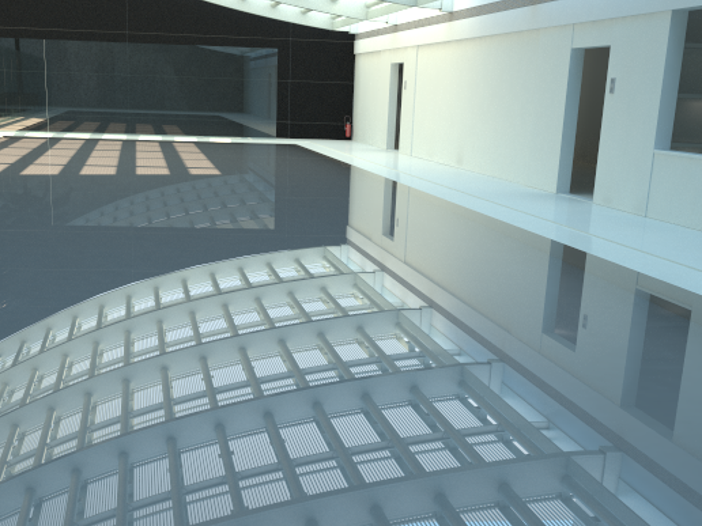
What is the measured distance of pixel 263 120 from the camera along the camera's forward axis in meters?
39.4

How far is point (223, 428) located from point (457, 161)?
2243cm

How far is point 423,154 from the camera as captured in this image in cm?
3101

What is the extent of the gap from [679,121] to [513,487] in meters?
14.8

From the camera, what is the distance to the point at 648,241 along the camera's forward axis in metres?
14.2

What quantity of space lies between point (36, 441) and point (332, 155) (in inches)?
1050

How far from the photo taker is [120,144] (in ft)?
110

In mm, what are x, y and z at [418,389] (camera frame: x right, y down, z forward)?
(377, 691, 6657)

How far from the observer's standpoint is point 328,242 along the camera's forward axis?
1332cm

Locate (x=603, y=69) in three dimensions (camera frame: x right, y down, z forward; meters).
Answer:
(6.13, -4.52, 31.18)

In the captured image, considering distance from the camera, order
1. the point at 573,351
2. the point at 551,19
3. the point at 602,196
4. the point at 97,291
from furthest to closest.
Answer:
1. the point at 551,19
2. the point at 602,196
3. the point at 97,291
4. the point at 573,351

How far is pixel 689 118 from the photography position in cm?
1888

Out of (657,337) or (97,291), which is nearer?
(657,337)

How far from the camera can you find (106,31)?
130ft

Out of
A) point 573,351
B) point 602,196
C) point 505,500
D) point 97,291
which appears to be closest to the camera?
point 505,500

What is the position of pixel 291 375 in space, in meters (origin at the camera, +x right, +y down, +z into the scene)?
(-0.34, 0.63, 6.86)

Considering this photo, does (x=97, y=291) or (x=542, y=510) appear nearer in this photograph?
(x=542, y=510)

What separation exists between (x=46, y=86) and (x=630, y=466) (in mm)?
35029

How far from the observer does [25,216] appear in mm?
14765

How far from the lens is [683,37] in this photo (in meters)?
17.1

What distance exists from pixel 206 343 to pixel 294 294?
2.14m

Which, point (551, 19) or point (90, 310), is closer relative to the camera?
point (90, 310)

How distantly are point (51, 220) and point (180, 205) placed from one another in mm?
2740
